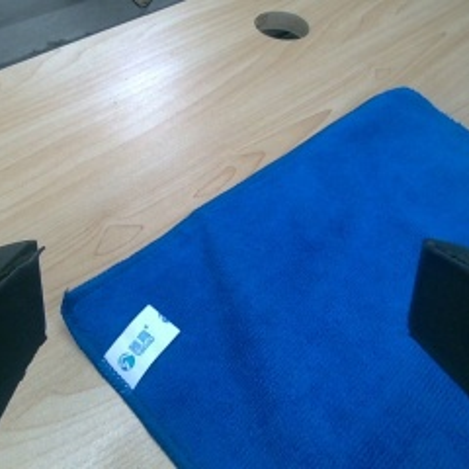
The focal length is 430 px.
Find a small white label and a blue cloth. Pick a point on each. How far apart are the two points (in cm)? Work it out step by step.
Small white label: at (147, 337), depth ~ 20.2 cm
Blue cloth: at (294, 382), depth ~ 19.2 cm
Gap across the image ~ 7.0 cm
Depth gap = 20.2 - 19.2 = 1.0 cm
Straight-line distance = sqrt(gap across the image**2 + depth gap**2) = sqrt(7.0**2 + 1.0**2) = 7.1 cm
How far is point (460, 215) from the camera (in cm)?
25.4
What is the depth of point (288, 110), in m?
0.308
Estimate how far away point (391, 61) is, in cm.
35.2
